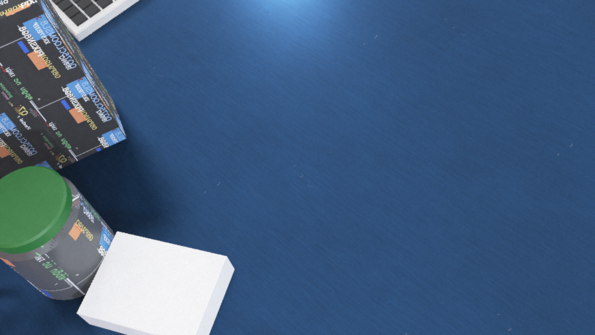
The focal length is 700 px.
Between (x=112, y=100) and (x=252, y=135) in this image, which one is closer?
(x=252, y=135)

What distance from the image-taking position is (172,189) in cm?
72.2

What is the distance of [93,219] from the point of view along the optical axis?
642 mm

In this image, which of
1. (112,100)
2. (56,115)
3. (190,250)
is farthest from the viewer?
(112,100)

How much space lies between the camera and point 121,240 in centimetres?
66.4

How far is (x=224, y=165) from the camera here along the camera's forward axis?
727mm

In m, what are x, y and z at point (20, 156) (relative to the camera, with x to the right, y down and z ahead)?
(-0.286, -0.011, 0.727)

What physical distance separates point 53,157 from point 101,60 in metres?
0.155

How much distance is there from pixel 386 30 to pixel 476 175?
0.702 feet

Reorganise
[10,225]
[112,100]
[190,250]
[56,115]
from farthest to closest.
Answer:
[112,100] → [56,115] → [190,250] → [10,225]

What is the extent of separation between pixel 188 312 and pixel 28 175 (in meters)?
0.186

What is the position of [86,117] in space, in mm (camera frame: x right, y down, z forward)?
(-217, -52, 724)

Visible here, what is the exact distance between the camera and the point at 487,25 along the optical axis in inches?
30.11

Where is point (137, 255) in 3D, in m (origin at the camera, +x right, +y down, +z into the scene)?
(-0.149, 0.082, 0.652)

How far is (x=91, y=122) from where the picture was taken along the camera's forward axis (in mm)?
732

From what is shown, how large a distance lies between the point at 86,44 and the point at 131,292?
36.8 centimetres

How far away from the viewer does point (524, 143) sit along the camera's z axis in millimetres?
676

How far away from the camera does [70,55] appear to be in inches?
25.91

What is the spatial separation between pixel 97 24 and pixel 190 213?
0.312 meters

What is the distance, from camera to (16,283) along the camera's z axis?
694 millimetres

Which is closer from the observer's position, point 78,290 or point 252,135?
point 78,290

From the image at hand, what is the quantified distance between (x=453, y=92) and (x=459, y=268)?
0.197 m
